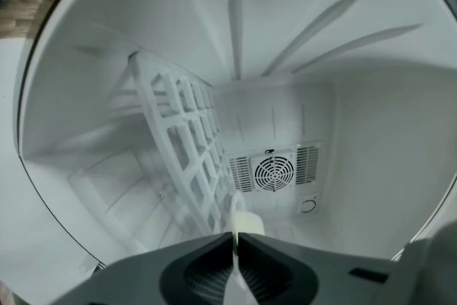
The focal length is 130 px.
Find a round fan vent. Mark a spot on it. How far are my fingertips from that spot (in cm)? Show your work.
Where the fingertips would meet: at (245, 228), depth ≈ 11.0 cm
Round fan vent: at (273, 173), depth ≈ 24.8 cm
Ahead = object depth − fingertip depth = 24.8 − 11.0 = 13.8 cm
Right of the fingertips ≈ 6.6 cm
Down from the fingertips ≈ -4.8 cm
Distance = √(ahead² + right² + down²) = √(13.8² + 6.6² + (-4.8)²) = 16.0 cm
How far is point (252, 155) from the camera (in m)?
0.243
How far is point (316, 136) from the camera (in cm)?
21.7
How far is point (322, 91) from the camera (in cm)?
17.6
